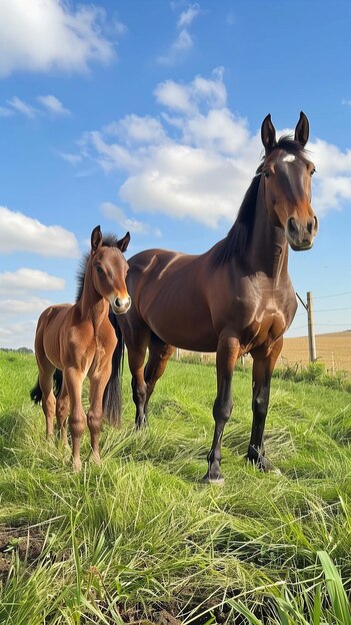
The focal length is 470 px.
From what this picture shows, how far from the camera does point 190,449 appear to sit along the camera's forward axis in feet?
14.1

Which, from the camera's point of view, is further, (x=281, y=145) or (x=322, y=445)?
(x=322, y=445)

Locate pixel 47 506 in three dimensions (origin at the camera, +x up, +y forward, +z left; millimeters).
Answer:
(-1155, 2805, 760)

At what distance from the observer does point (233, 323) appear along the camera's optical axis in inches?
148

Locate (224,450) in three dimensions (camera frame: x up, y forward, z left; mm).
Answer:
(-1294, 4414, -458)

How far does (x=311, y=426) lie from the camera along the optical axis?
5.16 metres

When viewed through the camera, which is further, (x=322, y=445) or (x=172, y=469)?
(x=322, y=445)

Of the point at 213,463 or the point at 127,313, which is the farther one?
the point at 127,313

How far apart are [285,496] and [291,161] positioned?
235 cm

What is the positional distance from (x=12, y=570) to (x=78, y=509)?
507 millimetres

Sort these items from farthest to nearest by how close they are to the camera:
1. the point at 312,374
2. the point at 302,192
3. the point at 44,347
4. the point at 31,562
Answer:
the point at 312,374
the point at 44,347
the point at 302,192
the point at 31,562

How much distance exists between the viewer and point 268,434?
501cm

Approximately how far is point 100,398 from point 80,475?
1.04m

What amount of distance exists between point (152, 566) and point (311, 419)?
4061mm

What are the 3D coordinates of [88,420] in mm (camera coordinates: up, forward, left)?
(-923, 4020, 740)

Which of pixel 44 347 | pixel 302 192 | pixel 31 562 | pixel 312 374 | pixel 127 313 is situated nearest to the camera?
pixel 31 562

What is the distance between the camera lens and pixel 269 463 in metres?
4.00

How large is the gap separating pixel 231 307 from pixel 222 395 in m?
0.72

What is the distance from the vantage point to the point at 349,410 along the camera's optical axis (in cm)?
570

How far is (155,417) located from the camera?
19.9ft

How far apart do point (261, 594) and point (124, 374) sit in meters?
9.03

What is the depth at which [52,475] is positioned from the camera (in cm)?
328

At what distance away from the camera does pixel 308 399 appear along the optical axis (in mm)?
7828
